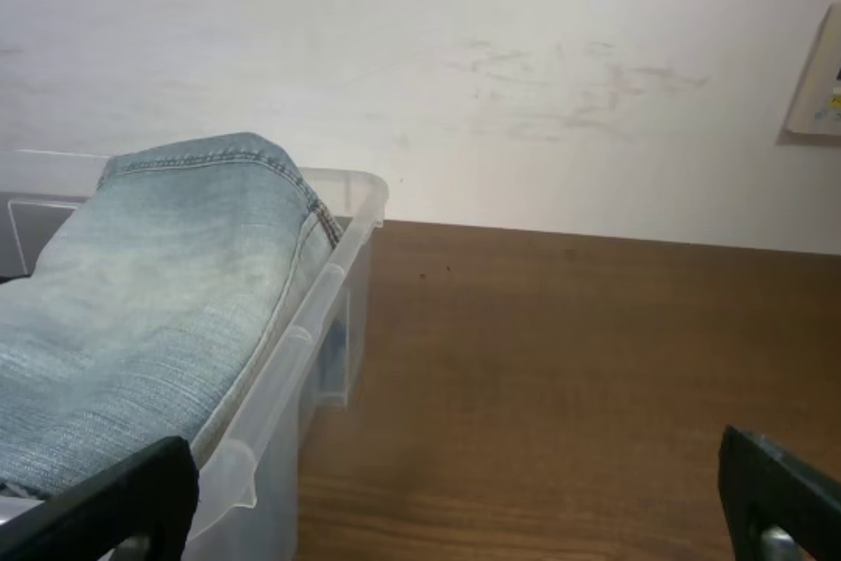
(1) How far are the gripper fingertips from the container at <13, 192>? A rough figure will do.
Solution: ~43 centimeters.
